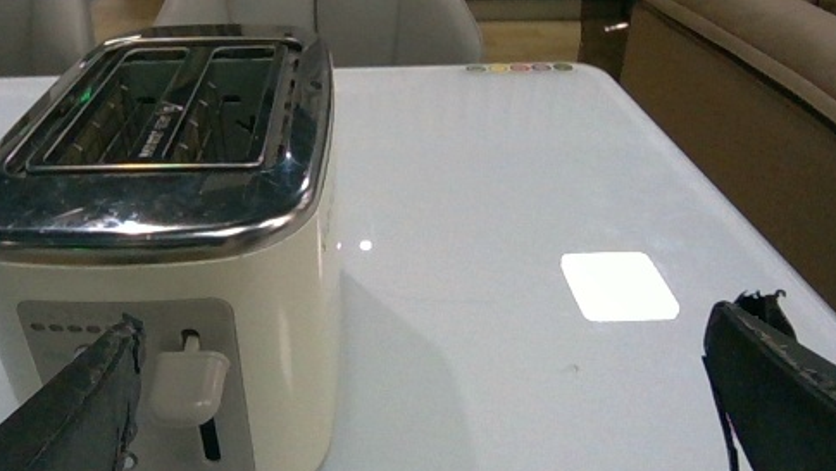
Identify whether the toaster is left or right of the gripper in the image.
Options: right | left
left

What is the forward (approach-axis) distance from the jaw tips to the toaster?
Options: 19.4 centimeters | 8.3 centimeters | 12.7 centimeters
12.7 centimeters

